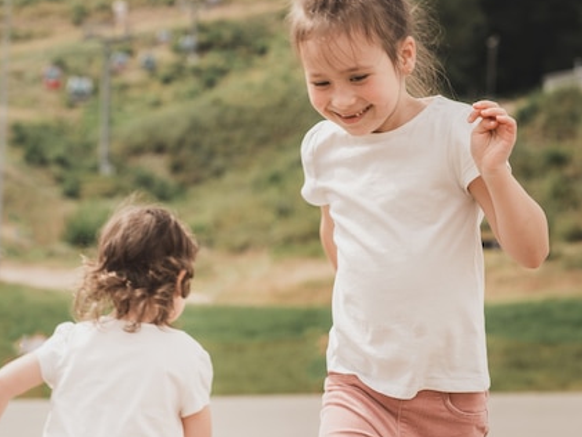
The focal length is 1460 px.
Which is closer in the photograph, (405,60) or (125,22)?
(405,60)

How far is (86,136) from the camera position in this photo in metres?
12.0

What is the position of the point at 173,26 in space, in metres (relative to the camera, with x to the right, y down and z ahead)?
(-1.01, -1.65, 12.57)

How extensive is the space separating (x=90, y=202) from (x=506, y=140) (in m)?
9.48

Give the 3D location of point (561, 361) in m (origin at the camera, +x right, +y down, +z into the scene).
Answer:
(2.02, 1.07, 10.82)

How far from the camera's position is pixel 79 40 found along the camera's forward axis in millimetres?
12308

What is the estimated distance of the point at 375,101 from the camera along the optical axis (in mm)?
2739

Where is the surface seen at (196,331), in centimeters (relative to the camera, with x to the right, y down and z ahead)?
(-71, 85, 1104)

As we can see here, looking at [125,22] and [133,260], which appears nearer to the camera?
[133,260]

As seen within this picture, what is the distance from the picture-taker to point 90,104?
39.9 feet

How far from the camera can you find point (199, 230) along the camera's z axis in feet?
39.1

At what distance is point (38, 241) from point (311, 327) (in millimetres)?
2292

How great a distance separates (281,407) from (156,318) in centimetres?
508

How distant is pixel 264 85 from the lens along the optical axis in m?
12.5

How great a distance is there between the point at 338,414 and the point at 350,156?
0.50 meters

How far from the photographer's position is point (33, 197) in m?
11.8

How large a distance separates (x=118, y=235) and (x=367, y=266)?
0.48 meters

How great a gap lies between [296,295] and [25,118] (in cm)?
267

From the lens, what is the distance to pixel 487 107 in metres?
2.61

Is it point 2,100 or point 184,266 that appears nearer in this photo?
point 184,266

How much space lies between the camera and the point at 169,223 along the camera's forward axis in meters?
2.76
